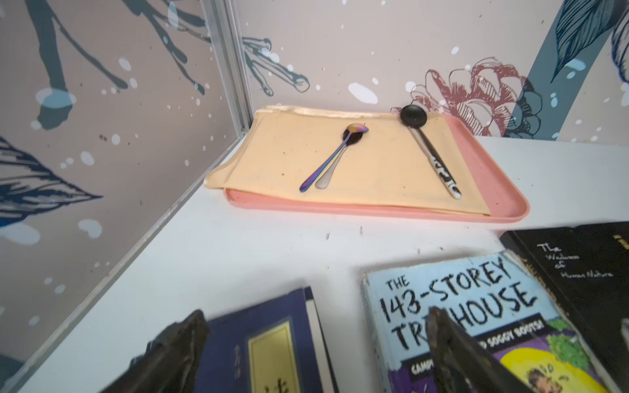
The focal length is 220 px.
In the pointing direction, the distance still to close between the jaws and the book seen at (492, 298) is 57 mm.
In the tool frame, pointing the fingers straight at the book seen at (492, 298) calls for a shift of 141 mm right and 58 mm down.
